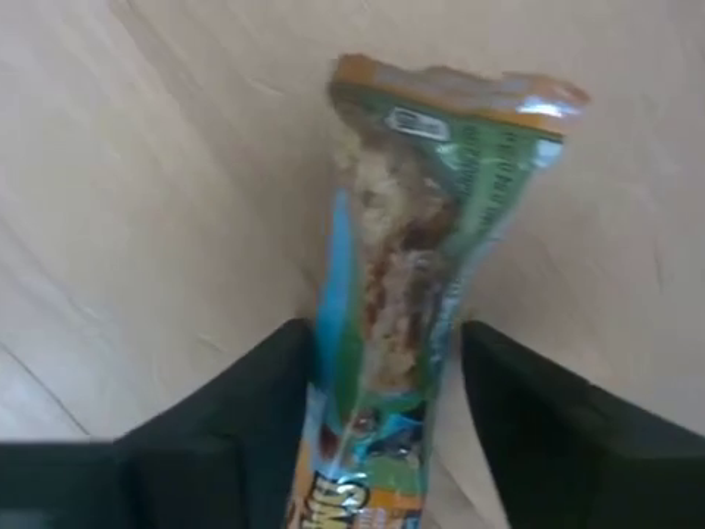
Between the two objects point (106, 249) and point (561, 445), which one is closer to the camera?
point (561, 445)

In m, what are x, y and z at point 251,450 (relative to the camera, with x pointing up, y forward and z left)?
(-0.023, 0.057, 0.012)

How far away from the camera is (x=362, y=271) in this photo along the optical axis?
8.6 cm

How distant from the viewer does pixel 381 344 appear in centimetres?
8.9

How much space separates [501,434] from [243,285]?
5.9 cm

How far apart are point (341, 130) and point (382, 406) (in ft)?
0.174

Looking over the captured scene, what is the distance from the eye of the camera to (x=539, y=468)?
0.077 meters

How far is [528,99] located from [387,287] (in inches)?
1.56

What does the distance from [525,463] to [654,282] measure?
0.048 metres

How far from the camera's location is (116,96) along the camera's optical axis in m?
0.088

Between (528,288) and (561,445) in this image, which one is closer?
(561,445)

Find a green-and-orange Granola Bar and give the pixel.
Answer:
[409, 234]

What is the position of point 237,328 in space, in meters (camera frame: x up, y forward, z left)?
(-0.014, 0.102, 0.025)

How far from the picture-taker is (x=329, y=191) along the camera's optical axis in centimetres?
9.4

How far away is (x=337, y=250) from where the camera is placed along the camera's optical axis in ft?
0.295

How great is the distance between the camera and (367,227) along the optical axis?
0.083 meters

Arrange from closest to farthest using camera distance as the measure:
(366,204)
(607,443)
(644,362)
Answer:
(607,443), (366,204), (644,362)

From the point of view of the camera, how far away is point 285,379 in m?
0.076
